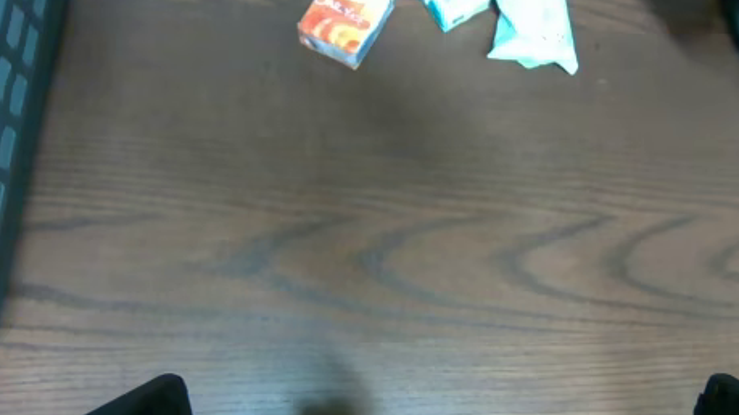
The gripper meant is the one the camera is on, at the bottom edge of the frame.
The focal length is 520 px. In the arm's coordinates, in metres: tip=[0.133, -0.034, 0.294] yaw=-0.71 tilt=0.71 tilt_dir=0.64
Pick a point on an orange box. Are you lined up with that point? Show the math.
Orange box: pixel (355, 2)
Spot straight below the gripper: (356, 361)
Offset right in the image ~ -0.016 m
Offset up in the image ~ 0.281 m
Image right, in the arm's axes = (cos(yaw), sin(yaw)) = (cos(-0.71), sin(-0.71)) = (0.758, -0.652)
Image up, in the arm's axes = (-sin(yaw), cos(yaw)) = (0.652, 0.758)
Move = offset right * image right + offset up * image up = -0.016 * (0.758, -0.652) + 0.281 * (0.652, 0.758) = (0.171, 0.223) m
New position = tip + move = (0.133, -0.034) + (0.171, 0.223) = (0.304, 0.189) m
Length of the move = sqrt(0.171**2 + 0.223**2) = 0.281 m
Lined up (within 0.02 m)? 0.281 >= 0.02, so no
